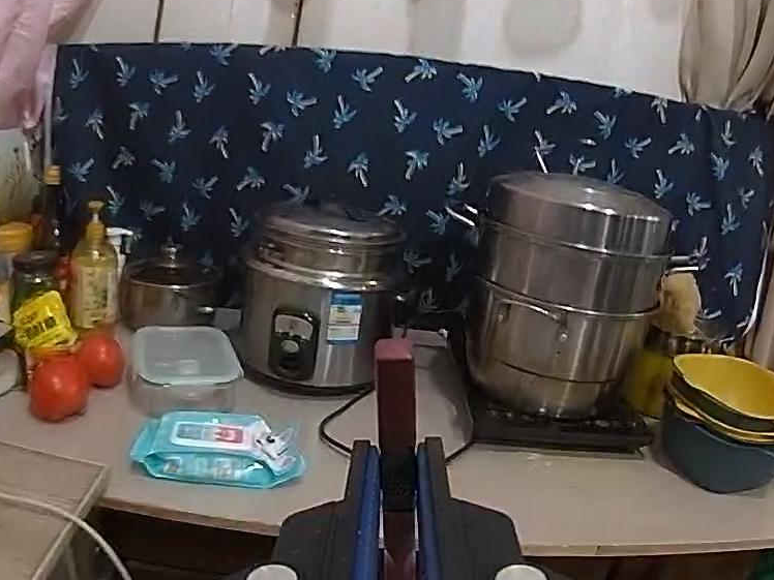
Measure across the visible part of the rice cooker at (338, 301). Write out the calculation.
Physical size ≈ 22.3 cm
Edges: (244, 289), (393, 309)
Apparent size = √((393 - 244)² + (309 - 289)²) = 150 px
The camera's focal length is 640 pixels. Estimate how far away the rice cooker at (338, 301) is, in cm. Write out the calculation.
Depth = focal length × physical size / apparent size = 640 × 22.3 / 150 = 95.1 cm
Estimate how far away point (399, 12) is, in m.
1.157
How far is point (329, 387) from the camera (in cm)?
93.4
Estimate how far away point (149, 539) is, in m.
0.742
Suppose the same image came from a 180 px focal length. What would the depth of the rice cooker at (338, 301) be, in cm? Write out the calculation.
Depth = focal length × physical size / apparent size = 180 × 22.3 / 150 = 26.8 cm
